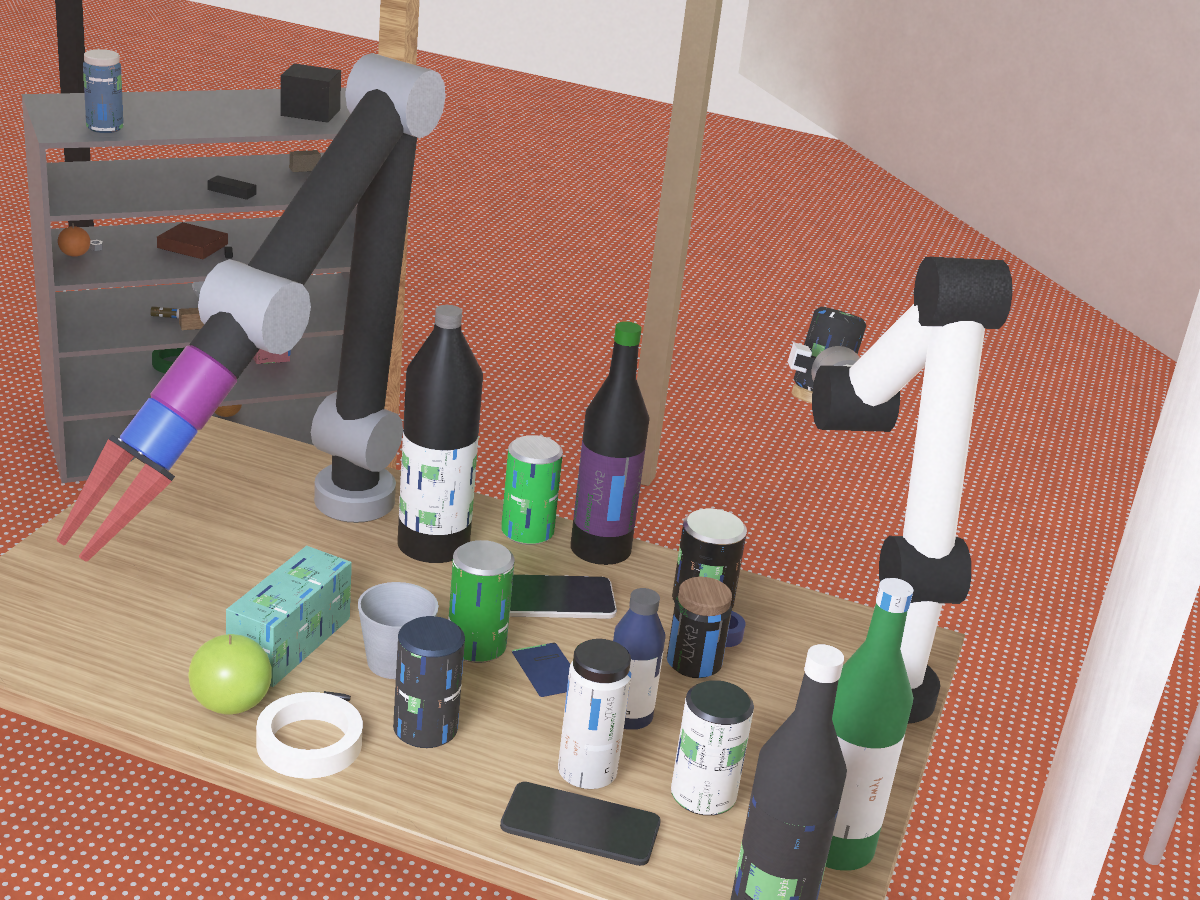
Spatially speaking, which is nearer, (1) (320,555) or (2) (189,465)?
(1) (320,555)

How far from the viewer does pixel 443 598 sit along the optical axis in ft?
6.098

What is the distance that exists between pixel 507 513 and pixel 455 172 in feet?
11.365

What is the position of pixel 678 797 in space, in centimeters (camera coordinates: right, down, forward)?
(7.7, 34.2, 158.6)

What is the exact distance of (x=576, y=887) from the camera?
1.481 metres

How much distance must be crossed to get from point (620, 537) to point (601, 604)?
0.108 meters

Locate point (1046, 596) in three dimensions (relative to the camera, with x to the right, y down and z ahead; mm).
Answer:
(943, 309, 3399)

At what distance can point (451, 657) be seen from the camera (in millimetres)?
1577

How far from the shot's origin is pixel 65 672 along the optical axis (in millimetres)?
1671

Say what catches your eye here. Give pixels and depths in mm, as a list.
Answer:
- bottle [612,458]: 1883 mm

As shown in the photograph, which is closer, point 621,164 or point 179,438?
point 179,438

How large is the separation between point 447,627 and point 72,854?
3.842 feet

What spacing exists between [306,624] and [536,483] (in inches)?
13.86

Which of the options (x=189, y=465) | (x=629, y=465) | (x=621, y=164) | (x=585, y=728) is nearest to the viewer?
(x=585, y=728)

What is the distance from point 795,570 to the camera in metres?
3.384

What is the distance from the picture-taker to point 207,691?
160.1cm

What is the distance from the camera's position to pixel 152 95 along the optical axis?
10.918ft

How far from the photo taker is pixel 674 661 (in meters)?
1.773
